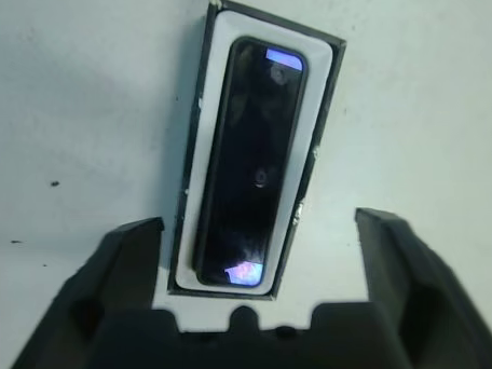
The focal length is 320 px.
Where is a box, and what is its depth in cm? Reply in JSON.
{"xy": [316, 119], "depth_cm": 12.1}
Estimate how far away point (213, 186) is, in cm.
12.3
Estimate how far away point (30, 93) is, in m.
0.11
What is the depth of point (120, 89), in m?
0.12
